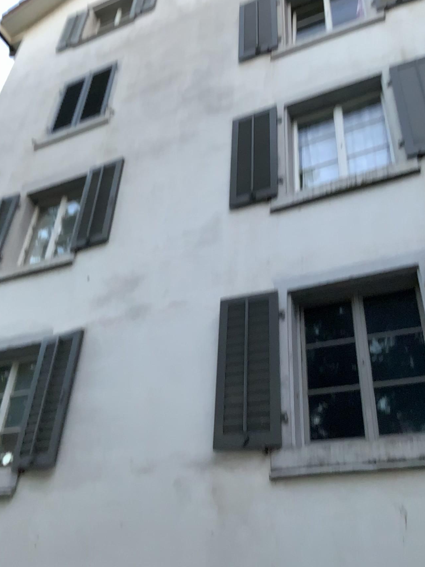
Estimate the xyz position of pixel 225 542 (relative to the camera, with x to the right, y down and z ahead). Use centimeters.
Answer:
(9, 183, 376)

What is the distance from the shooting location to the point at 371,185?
16.1 ft

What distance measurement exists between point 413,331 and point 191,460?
204 centimetres

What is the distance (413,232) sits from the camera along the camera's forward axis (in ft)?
14.6

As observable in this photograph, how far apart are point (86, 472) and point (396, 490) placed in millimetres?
2629

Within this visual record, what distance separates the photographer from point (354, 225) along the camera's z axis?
4.78 metres

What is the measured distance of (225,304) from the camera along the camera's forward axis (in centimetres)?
483

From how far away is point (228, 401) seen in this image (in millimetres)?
4289

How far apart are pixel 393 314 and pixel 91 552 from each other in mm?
3066

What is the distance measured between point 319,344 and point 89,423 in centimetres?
227

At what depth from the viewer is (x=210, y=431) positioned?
429 centimetres

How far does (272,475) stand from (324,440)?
48cm

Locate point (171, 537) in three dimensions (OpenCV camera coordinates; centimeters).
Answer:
(-31, 189, 398)

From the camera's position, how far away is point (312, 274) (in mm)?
4687

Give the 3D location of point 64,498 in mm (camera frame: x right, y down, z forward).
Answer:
(-1278, 1852, 4615)

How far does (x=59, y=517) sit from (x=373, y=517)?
2.62 metres

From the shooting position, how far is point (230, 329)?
465 centimetres

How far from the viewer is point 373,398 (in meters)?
4.04
